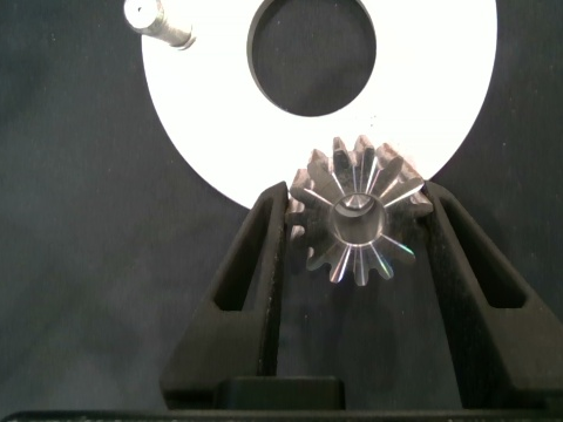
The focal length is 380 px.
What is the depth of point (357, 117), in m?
0.15
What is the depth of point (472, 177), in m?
0.16
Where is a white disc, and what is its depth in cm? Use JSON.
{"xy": [243, 141], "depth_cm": 15.8}
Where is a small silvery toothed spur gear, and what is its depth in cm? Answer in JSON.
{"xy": [360, 199], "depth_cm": 10.6}
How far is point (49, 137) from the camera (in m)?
0.18
